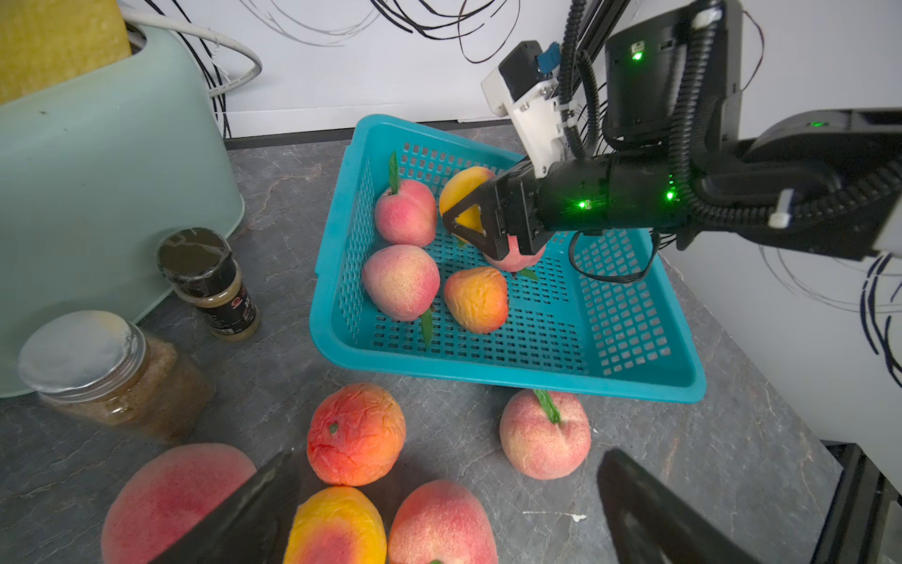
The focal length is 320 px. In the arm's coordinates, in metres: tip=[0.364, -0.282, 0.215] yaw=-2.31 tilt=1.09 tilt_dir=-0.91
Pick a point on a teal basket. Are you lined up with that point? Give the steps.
Teal basket: at (587, 335)
Where the gripper would land if lowered straight down: (370, 494)
Offset right in the picture ≈ 0.252 m
Offset up in the picture ≈ 0.163 m
Picture right, in the arm's axes = (cos(yaw), sin(yaw)) = (cos(-2.31), sin(-2.31)) = (-0.674, -0.739)
Picture up, in the arm's axes = (-sin(yaw), cos(yaw)) = (0.739, -0.674)
Move = offset right · picture right + offset up · picture up = 0.252 · (-0.674, -0.739) + 0.163 · (0.739, -0.674) = (-0.049, -0.296) m
Target = tip + move = (0.364, -0.282) + (-0.049, -0.296) = (0.315, -0.578) m
Distance to move = √((-0.049)² + (-0.296)²) = 0.300 m
Lined up (within 0.02 m)? 0.300 ≥ 0.02, so no
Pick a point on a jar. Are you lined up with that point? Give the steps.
Jar: at (104, 372)
Where the gripper would land if lowered straight down: (370, 494)
Offset right in the picture ≈ -0.150 m
Offset up in the picture ≈ 0.043 m
Picture right, in the arm's axes = (cos(yaw), sin(yaw)) = (cos(-2.31), sin(-2.31)) = (-0.674, -0.739)
Picture up, in the arm's axes = (-sin(yaw), cos(yaw)) = (0.739, -0.674)
Move = offset right · picture right + offset up · picture up = -0.150 · (-0.674, -0.739) + 0.043 · (0.739, -0.674) = (0.133, 0.082) m
Target = tip + move = (0.364, -0.282) + (0.133, 0.082) = (0.497, -0.200) m
Distance to move = √(0.133² + 0.082²) = 0.156 m
Lined up (within 0.02 m)? 0.156 ≥ 0.02, so no
